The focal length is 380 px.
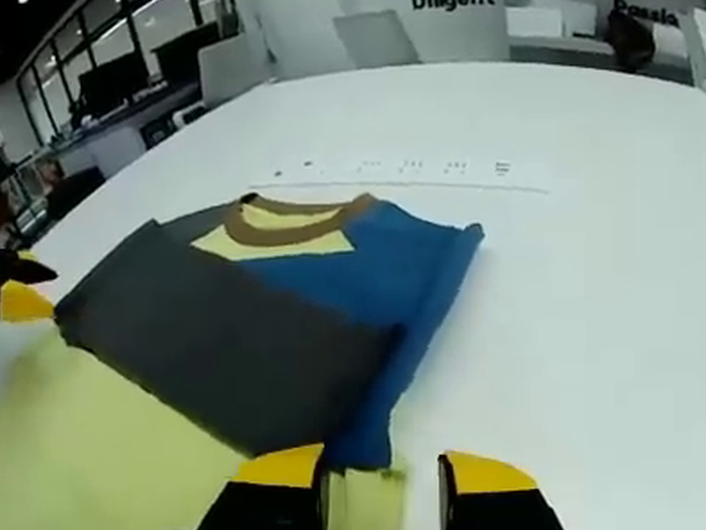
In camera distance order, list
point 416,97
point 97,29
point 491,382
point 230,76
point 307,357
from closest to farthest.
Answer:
point 491,382, point 307,357, point 416,97, point 230,76, point 97,29

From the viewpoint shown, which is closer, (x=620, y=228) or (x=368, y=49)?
(x=620, y=228)

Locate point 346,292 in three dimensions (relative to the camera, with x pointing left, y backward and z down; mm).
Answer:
(4, -220, 16)

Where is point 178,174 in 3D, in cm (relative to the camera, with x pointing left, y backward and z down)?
(26.3, -51.5, -13.7)

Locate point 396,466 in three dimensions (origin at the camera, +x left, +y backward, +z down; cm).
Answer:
(-1.7, -13.7, 8.2)

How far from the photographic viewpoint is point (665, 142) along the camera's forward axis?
0.319 metres

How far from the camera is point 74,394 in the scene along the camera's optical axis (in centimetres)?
20.3

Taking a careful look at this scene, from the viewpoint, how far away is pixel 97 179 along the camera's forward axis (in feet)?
6.505

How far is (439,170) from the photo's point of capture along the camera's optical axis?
1.098 feet

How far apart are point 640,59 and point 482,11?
1083 millimetres

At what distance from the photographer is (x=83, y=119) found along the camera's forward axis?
6.732ft

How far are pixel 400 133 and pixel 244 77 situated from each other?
1.966 meters

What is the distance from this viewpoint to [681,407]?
0.117 m

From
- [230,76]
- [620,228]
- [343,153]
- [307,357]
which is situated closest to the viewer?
[307,357]

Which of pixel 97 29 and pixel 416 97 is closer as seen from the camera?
pixel 416 97

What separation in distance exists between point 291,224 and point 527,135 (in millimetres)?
275

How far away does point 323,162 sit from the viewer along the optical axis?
407 mm

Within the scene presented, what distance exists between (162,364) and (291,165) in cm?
28.0

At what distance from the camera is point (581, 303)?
0.182m

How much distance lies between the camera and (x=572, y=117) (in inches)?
15.86

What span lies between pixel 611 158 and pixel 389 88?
1.446ft

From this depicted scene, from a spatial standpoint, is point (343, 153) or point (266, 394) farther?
point (343, 153)

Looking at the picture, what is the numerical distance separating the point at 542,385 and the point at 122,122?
7.422 ft
